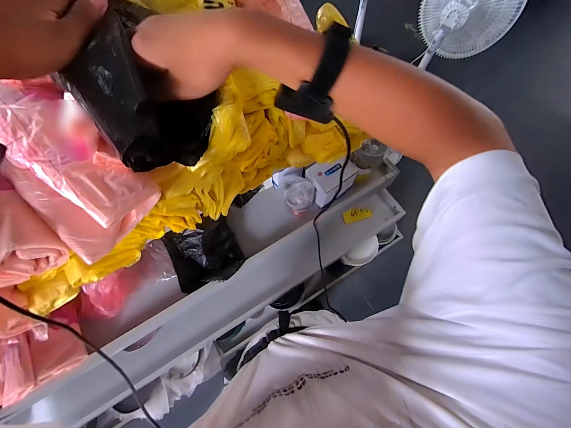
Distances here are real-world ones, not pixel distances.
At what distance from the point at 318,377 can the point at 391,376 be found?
8.7 cm

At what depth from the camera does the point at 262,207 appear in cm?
78.1

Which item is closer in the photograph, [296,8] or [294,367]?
[294,367]

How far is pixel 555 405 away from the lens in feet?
0.48

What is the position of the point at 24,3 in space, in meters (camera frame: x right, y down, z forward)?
(-0.222, -0.179, 0.212)

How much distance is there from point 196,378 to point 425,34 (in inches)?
83.99

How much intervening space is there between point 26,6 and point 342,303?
179.3 centimetres

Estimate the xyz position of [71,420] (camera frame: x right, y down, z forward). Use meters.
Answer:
(-0.819, 0.791, 0.951)

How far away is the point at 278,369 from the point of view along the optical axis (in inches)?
13.89

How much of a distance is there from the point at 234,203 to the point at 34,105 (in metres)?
0.51

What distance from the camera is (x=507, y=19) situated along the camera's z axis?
1.16m

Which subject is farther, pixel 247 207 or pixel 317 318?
pixel 247 207

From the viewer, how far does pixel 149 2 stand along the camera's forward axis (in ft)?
1.04

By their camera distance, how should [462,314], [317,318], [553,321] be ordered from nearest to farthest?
[553,321], [462,314], [317,318]

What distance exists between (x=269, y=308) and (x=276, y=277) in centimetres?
19.3

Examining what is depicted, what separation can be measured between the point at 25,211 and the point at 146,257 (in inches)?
17.72

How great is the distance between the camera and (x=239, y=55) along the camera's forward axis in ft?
0.71

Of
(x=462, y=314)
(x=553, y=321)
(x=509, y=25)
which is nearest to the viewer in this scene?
(x=553, y=321)

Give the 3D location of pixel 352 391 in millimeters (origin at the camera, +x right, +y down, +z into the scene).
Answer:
(64, 169, 237)

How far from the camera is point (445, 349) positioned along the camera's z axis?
0.688 feet

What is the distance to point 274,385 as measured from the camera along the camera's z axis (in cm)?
30.4

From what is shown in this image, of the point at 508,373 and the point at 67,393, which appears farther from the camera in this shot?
the point at 67,393

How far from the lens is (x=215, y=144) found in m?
0.30
